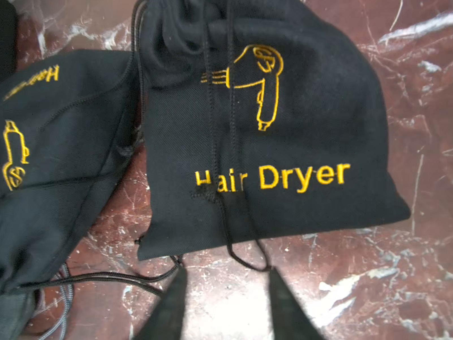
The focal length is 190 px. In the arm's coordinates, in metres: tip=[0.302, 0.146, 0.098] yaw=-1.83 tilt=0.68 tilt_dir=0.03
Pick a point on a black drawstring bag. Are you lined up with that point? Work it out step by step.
Black drawstring bag: pixel (265, 123)
Where the gripper would land, going straight down: (248, 243)
Error right in the image ≈ 0.020 m
Error up in the image ≈ 0.084 m
Image right, in the arm's axes = (cos(yaw), sin(yaw)) = (cos(-1.83), sin(-1.83)) = (-0.256, -0.967)
Image up, in the arm's axes = (-sin(yaw), cos(yaw)) = (0.967, -0.256)
Move = error right · image right + error up · image up = 0.020 · (-0.256, -0.967) + 0.084 · (0.967, -0.256) = (0.076, -0.041) m
New position = tip + move = (0.302, 0.146) + (0.076, -0.041) = (0.378, 0.105) m
Distance to move = √(0.076² + (-0.041)²) = 0.086 m
Lined up (within 0.02 m)? 0.086 ≥ 0.02, so no
